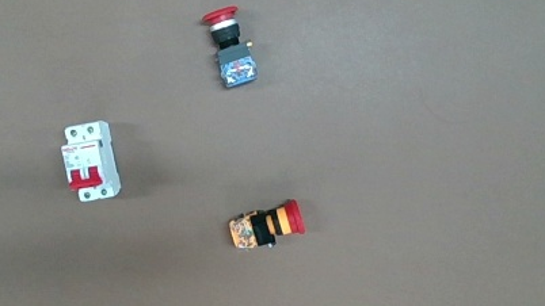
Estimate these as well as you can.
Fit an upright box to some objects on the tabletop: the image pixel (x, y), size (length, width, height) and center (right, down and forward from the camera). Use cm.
- white circuit breaker: [91, 171]; [7.6, 4.3, 6.9]; [-18.0, 0.7, 52.3] cm

